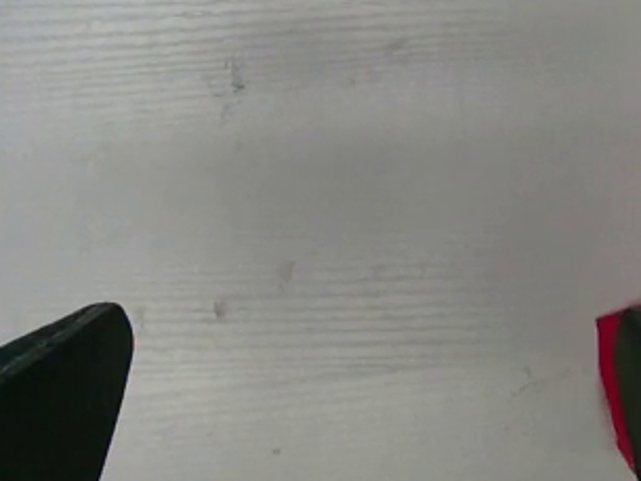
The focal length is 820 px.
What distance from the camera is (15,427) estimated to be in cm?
11.3

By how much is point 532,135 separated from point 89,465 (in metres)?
0.221

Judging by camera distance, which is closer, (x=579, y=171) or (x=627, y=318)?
(x=627, y=318)

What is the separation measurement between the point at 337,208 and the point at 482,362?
3.40 inches

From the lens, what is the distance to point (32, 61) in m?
0.299

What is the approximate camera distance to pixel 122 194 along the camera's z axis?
310 millimetres

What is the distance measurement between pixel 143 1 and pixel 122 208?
0.075 metres

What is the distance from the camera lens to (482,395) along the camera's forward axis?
33.3 cm

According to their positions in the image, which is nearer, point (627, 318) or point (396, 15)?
point (627, 318)

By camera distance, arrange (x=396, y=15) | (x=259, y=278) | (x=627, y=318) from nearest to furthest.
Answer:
(x=627, y=318)
(x=396, y=15)
(x=259, y=278)

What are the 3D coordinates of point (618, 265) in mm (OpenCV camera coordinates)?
(120, 10, 322)

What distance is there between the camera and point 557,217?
0.316 metres

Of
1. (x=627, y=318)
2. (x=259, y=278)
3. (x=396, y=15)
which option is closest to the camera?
(x=627, y=318)

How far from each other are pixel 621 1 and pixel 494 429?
178 mm

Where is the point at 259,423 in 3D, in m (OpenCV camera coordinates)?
(-0.024, 0.073, 0.332)

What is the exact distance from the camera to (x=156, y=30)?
297mm

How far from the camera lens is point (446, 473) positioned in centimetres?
34.0

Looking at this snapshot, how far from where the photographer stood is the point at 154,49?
0.299 m

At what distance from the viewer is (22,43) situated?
0.975 feet

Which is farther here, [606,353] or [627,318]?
[606,353]

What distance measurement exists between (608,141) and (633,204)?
28 mm

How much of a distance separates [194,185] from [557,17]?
14.9 cm

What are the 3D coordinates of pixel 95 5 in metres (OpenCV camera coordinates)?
(-0.078, -0.083, 0.295)
